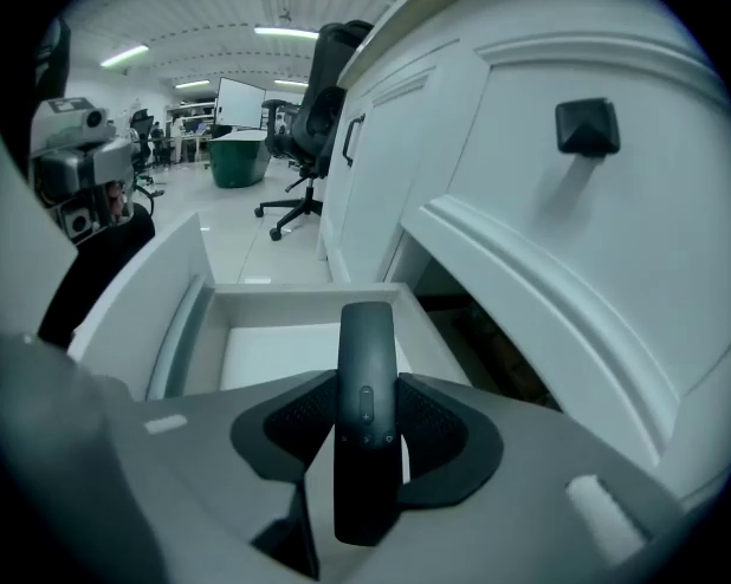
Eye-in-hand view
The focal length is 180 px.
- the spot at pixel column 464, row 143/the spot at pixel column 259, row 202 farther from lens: The spot at pixel column 259, row 202
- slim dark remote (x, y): column 367, row 426
